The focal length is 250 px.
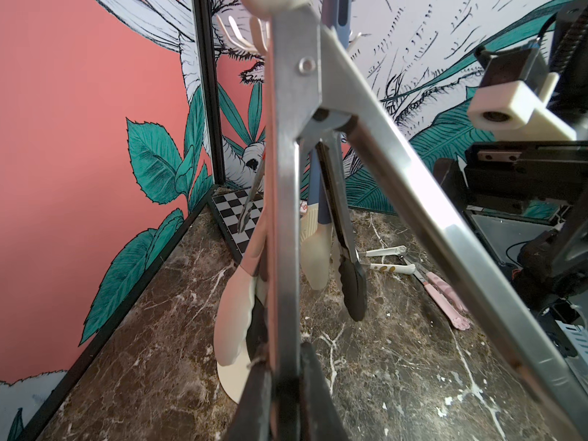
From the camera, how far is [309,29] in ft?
0.22

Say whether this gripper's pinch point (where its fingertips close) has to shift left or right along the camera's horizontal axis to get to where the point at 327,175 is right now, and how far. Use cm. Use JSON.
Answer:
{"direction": "right", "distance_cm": 2.8}

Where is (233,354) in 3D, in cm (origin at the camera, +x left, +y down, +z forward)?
(5.1, 10.4, 20.6)

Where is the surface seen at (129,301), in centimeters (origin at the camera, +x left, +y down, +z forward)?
(32.7, 15.0, 47.6)

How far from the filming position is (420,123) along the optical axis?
0.66 meters

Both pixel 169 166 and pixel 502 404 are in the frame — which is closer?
pixel 502 404

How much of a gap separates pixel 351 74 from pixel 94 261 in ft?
1.65

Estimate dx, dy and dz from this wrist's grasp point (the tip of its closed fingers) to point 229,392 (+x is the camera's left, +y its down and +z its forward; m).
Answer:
(0.090, 0.186, 0.265)

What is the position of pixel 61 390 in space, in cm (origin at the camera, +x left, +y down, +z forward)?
(35.0, 23.9, 35.8)

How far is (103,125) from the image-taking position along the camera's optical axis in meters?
0.39

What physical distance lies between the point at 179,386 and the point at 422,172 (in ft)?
1.42

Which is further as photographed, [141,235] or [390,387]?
[141,235]

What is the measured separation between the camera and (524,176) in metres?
0.23

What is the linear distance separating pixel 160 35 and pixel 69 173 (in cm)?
32.6

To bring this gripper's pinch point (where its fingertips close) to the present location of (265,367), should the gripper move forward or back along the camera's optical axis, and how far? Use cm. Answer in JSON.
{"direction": "back", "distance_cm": 1.7}

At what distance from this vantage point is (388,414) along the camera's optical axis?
367 mm

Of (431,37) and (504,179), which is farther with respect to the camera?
(431,37)

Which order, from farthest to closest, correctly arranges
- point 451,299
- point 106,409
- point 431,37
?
point 431,37, point 451,299, point 106,409

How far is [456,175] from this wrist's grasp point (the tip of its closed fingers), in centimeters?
27.5

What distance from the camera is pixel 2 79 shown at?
0.832 feet

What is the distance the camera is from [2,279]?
280 millimetres

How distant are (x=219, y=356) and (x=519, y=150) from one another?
321mm

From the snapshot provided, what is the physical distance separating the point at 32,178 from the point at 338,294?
0.51 m

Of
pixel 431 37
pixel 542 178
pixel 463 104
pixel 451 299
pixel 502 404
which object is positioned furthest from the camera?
pixel 463 104

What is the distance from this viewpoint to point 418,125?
660 mm

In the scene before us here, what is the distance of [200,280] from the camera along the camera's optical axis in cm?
50.8

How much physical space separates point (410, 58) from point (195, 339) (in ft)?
2.33
